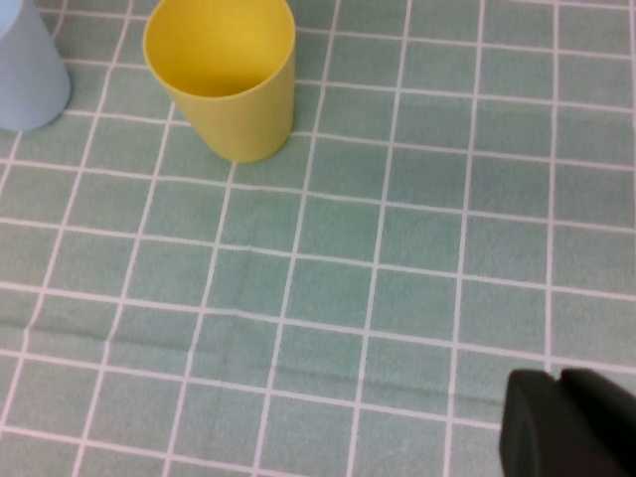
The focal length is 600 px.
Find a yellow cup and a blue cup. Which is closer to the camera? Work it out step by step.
Yellow cup: pixel (224, 79), depth ≈ 38.4 cm
Blue cup: pixel (26, 70), depth ≈ 34.3 cm
Compare the depths: 34.3 < 38.4
Closer: blue cup
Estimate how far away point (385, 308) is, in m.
0.34
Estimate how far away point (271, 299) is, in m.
0.35
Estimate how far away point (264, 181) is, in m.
0.38
